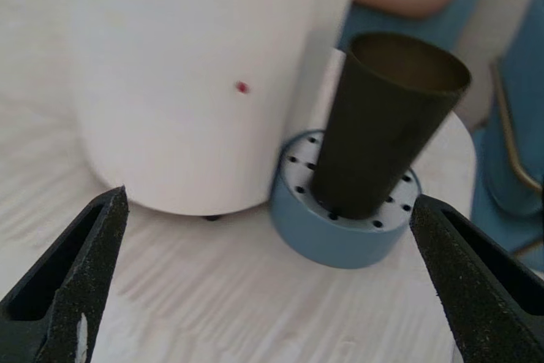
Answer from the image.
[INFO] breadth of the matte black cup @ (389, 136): 64 mm
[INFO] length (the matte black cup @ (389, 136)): 126 mm
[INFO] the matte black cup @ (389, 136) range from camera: 241 mm
